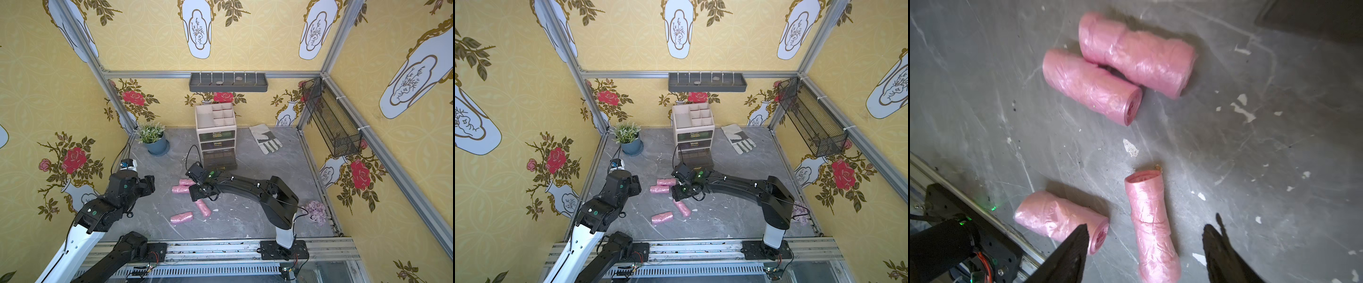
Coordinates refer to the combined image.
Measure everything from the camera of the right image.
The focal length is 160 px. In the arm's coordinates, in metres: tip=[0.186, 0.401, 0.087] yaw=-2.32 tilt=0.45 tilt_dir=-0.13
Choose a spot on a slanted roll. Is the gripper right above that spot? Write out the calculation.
Slanted roll: at (1151, 227)
Spot straight below the gripper: (1157, 194)
Error right in the image: about -0.004 m
Error up in the image: about -0.030 m
Image right, in the arm's axes = (cos(yaw), sin(yaw)) = (cos(-2.32), sin(-2.32)) = (-0.681, -0.732)
Image up, in the arm's axes = (-sin(yaw), cos(yaw)) = (0.732, -0.681)
Move = error right * image right + error up * image up = -0.004 * (-0.681, -0.732) + (-0.030) * (0.732, -0.681) = (-0.019, 0.023) m
Goal = tip + move = (0.186, 0.401) + (-0.019, 0.023) = (0.167, 0.424) m
Length of the move = sqrt((-0.019)^2 + 0.023^2) = 0.030 m
Lined up (within 0.02 m)? 0.030 >= 0.02, so no
